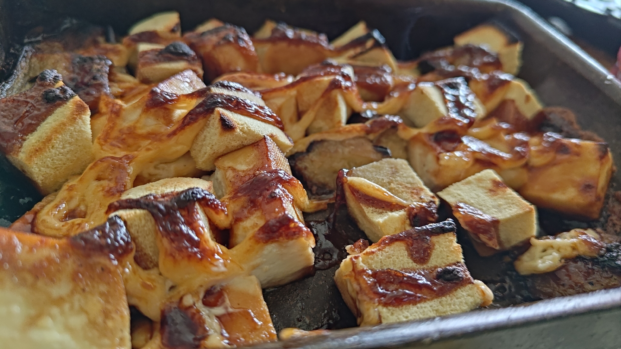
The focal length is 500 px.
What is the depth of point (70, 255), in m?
0.095
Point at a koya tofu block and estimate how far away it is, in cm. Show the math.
Position in the image: (491, 210)
Opposite edges: (451, 184), (532, 236)
Size in the image = sqrt((532 - 451)**2 + (236 - 184)**2) = 96 px
Real size ~ 2.5 cm
Distance from the camera = focal length * real size / size in the image = 500 * 2.5 / 96 = 13.0 cm
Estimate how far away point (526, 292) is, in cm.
12.6
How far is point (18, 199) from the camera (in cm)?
12.0
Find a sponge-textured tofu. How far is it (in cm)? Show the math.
Position in the image: (410, 277)
Opposite edges: (336, 281), (482, 282)
Size in the image = sqrt((482 - 336)**2 + (282 - 281)**2) = 146 px
Real size ~ 3.2 cm
Distance from the camera = focal length * real size / size in the image = 500 * 3.2 / 146 = 11.0 cm
